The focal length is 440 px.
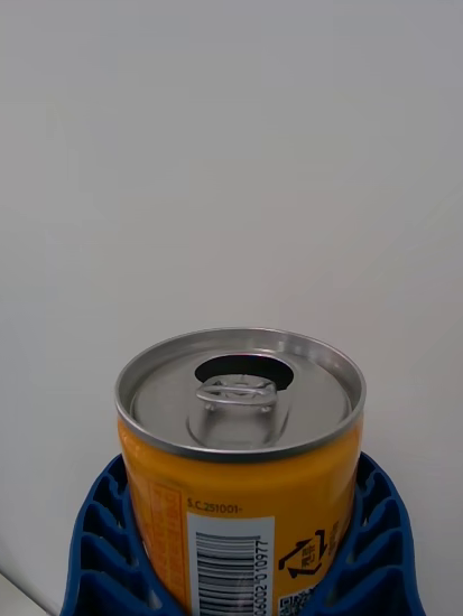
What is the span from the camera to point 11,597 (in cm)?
55.3

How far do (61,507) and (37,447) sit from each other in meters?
0.071

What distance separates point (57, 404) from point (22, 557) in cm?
32.9

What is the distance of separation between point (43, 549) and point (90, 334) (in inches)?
14.16

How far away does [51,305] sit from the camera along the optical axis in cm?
29.6

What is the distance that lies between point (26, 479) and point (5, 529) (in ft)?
0.511

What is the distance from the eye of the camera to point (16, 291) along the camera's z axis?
0.316 metres

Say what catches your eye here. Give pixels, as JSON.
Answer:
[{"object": "orange can", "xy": [242, 470]}]

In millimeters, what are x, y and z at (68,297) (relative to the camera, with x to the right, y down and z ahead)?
(-102, -7, 278)

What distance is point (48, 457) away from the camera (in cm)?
40.2

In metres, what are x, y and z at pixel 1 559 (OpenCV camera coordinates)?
(-0.308, 0.337, 0.594)

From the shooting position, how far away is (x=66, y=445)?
1.219 ft

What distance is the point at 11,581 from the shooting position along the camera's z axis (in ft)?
1.921

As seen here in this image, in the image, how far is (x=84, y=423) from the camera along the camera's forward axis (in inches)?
13.34

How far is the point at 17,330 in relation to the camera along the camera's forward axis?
1.123ft
